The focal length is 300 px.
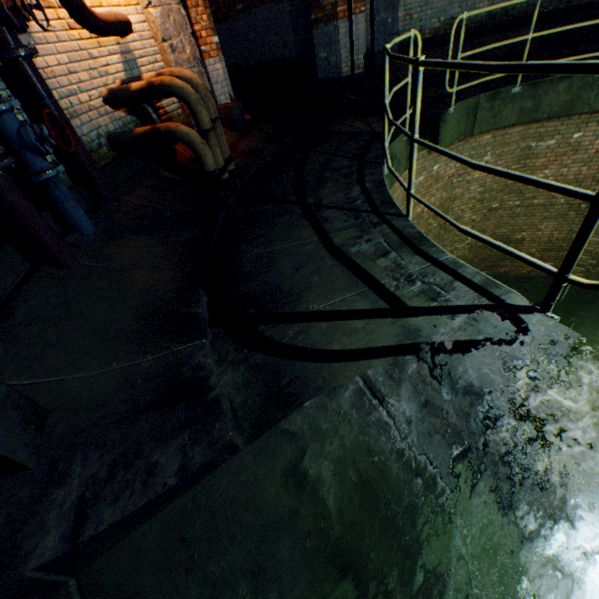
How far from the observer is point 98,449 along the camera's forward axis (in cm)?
151

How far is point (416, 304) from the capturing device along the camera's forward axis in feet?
6.79

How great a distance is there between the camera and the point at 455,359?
69.1 inches

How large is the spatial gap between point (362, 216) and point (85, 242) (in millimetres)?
2755

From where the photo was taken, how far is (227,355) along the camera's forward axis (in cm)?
204

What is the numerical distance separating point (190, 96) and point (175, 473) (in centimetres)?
408

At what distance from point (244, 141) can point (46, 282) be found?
424cm

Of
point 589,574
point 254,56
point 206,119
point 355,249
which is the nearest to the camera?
point 589,574

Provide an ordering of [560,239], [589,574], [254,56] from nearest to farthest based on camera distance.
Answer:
[589,574], [560,239], [254,56]

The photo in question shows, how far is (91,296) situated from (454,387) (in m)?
2.71

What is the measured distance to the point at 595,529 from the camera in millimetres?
1351

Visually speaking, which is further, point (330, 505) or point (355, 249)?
point (355, 249)

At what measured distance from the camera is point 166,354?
6.50 ft

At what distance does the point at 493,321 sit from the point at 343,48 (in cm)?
833

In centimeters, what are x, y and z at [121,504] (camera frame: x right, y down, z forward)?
(-78, 90, 132)

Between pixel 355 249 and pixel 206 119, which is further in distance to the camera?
pixel 206 119

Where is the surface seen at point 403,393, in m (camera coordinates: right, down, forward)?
(0.58, 0.52, 1.66)

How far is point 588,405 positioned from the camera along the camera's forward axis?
1015 centimetres

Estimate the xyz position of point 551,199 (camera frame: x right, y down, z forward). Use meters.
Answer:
(6.16, -2.43, 7.32)

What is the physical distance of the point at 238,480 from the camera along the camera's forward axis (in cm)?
147

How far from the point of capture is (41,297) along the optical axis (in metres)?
2.29

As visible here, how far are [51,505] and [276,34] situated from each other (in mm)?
11989

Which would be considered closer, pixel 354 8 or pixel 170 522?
pixel 170 522
